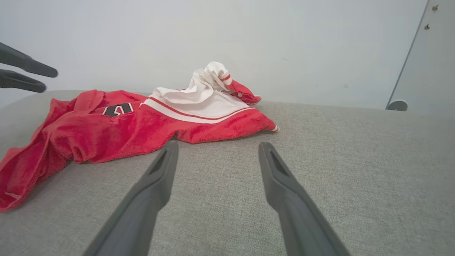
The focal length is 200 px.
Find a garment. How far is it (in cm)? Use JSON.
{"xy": [118, 133], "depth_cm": 25.5}
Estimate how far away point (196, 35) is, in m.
0.538
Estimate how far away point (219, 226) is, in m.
0.176
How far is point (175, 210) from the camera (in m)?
0.193
